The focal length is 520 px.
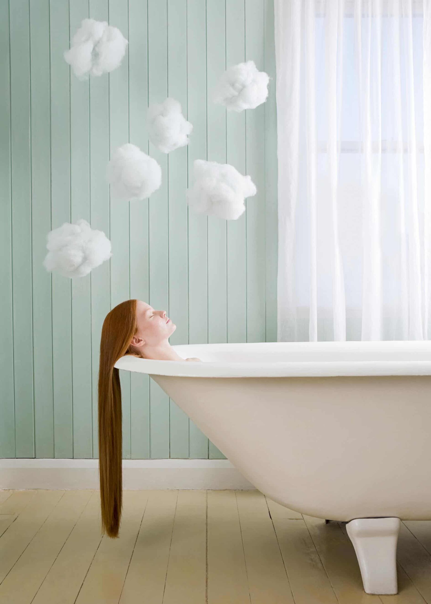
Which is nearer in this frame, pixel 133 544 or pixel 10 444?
pixel 133 544

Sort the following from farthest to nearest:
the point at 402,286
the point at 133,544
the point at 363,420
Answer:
the point at 402,286 > the point at 133,544 > the point at 363,420

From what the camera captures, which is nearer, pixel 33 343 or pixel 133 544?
pixel 133 544

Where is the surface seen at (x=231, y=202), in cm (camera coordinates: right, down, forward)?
(6, -39, 203)

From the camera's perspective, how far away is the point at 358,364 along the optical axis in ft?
3.84

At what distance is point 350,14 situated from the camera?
2.12 meters

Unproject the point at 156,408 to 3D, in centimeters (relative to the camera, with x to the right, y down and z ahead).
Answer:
(-25, 45, 217)

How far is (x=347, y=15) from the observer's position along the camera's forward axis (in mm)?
2119

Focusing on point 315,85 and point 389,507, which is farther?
point 315,85

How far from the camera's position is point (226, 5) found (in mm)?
2162

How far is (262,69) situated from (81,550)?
1.93 m

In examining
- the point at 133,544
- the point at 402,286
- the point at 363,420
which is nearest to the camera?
the point at 363,420

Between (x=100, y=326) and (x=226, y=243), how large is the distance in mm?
632

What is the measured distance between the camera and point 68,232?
2041mm

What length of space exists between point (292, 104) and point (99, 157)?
83cm

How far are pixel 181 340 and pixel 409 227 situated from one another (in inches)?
40.9

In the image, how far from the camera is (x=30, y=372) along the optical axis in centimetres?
217

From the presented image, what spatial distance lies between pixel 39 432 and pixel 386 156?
184 centimetres

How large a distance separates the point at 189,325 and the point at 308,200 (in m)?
0.71

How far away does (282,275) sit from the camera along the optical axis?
2100 mm

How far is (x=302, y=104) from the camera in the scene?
2105mm

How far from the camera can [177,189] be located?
217 centimetres

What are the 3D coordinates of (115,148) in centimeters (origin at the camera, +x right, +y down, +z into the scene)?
(-42, -64, 216)
